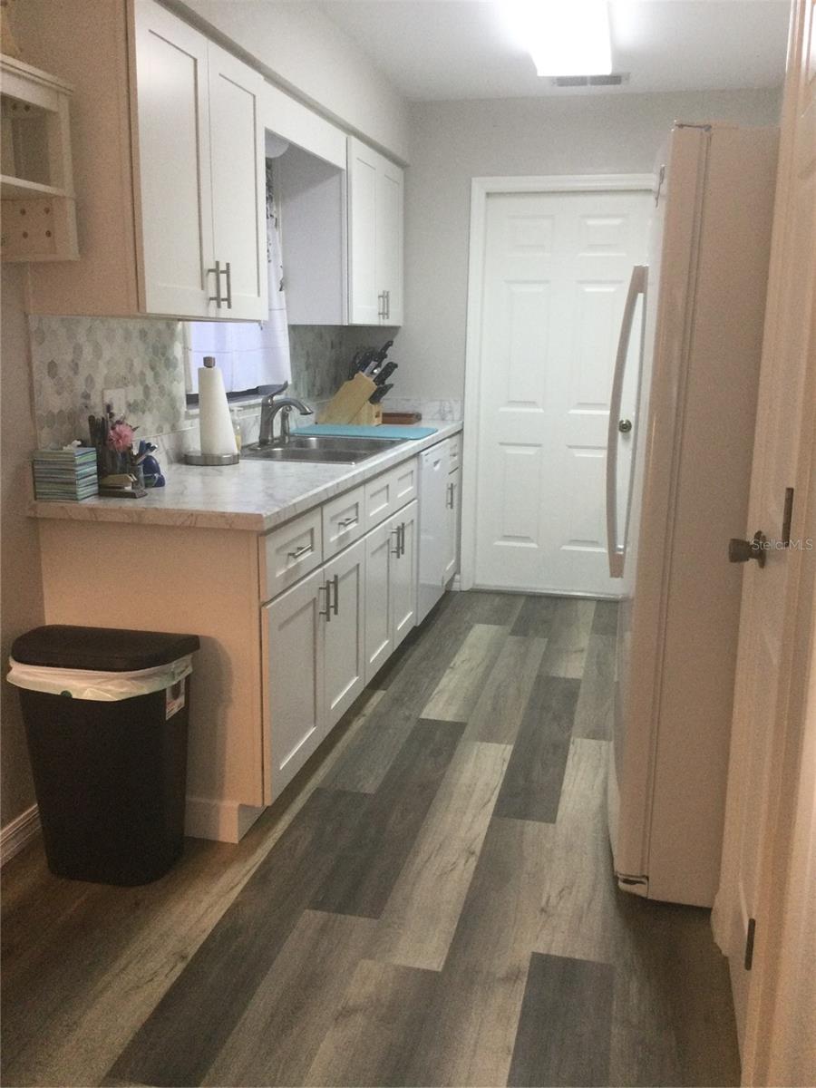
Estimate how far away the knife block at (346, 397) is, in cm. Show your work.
Endpoints: (317, 418), (381, 418)
Physical size ≈ 31.6 cm
Size in the image = 381 − 317 = 64 px
Focal length ≈ 970 px
Distance from the camera = focal length × physical size ÷ size in the image = 970 × 31.6 ÷ 64 = 478.9 cm
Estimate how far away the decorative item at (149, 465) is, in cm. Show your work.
Endpoints: (142, 440), (156, 488)
Physical size ≈ 14.7 cm
Size in the image = √((156 − 142)² + (488 − 440)²) = 50 px
Distance from the camera = focal length × physical size ÷ size in the image = 970 × 14.7 ÷ 50 = 285.2 cm
